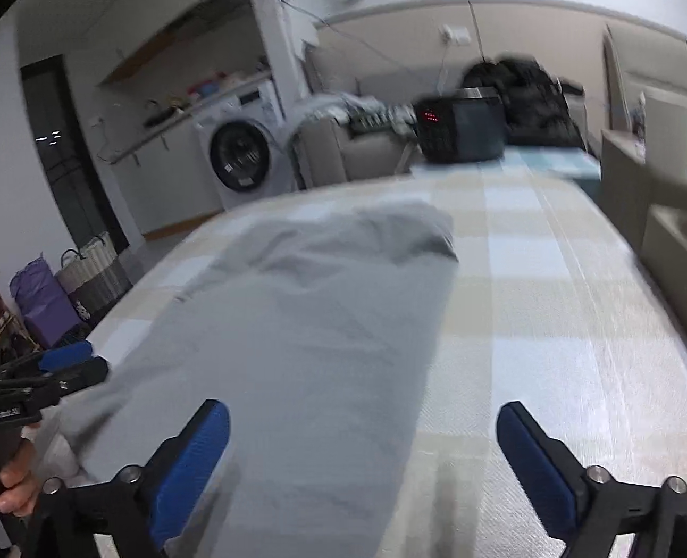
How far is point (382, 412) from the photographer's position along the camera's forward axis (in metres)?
0.17

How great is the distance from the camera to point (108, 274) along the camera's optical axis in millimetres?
1481

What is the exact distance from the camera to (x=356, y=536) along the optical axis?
0.11m

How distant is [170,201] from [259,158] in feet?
3.86

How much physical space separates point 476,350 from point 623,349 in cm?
10.8

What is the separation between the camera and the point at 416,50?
193.7 centimetres

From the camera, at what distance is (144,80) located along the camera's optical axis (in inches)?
95.51

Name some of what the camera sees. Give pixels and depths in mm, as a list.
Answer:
- bed cover (561, 331): 185 mm

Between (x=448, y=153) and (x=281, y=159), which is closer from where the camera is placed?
(x=448, y=153)

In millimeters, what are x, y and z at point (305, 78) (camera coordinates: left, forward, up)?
(260, 1832, 1310)

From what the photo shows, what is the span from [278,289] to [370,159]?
1458mm

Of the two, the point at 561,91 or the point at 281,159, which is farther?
the point at 281,159

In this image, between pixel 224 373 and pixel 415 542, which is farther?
pixel 224 373

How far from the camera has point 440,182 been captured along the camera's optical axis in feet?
1.57

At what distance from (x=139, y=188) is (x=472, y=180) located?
123.47 inches

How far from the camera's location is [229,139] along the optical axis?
2.01 m

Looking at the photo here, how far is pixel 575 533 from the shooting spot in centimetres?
4.2

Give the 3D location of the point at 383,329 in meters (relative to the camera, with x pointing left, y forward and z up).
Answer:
(-0.028, 0.229, -0.036)
